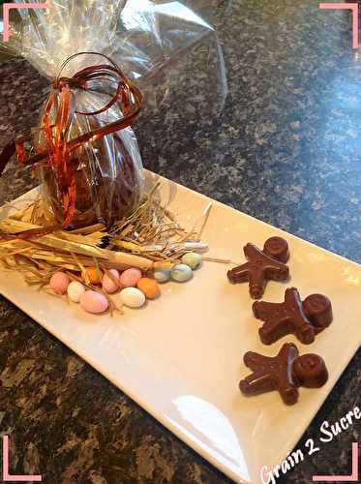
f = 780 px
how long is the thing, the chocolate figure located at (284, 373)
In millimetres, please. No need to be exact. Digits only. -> 55
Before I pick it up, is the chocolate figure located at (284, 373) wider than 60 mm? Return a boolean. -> False
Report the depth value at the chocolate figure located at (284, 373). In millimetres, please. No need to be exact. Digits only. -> 486
